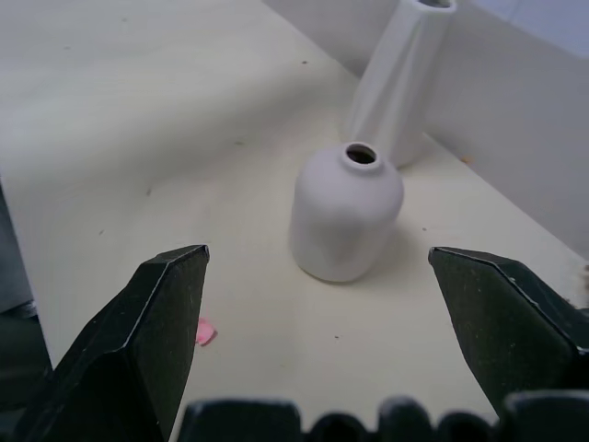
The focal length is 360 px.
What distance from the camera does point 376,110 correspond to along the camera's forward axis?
1.029 feet

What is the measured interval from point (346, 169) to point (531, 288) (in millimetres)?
157

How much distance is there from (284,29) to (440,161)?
12.15 inches

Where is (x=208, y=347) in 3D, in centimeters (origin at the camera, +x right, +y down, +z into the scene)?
(-5.3, 8.1, 23.1)

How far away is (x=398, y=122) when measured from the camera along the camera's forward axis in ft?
1.035

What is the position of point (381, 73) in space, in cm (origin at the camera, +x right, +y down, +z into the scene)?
(7.4, -12.1, 29.8)

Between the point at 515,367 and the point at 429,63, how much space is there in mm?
271

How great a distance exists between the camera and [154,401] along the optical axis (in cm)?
6.3

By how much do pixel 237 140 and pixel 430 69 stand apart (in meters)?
0.183

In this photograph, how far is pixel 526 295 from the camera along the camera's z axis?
0.067 m

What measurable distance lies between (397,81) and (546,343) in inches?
10.64

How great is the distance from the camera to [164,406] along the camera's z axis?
0.066 meters

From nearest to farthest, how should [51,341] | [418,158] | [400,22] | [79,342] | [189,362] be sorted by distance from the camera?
1. [79,342]
2. [189,362]
3. [51,341]
4. [400,22]
5. [418,158]

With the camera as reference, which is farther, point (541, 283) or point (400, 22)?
point (400, 22)

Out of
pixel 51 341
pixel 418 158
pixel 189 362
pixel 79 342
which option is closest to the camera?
pixel 79 342

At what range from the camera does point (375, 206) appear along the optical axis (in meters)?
0.220

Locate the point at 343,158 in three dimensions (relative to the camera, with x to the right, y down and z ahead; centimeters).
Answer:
(3.1, -3.7, 21.8)

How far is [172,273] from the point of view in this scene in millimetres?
75

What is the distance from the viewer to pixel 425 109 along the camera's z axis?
1.050ft

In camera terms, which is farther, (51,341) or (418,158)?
(418,158)

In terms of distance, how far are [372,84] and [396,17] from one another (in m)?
0.052

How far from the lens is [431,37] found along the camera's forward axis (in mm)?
268

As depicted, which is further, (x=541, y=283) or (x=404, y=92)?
(x=404, y=92)
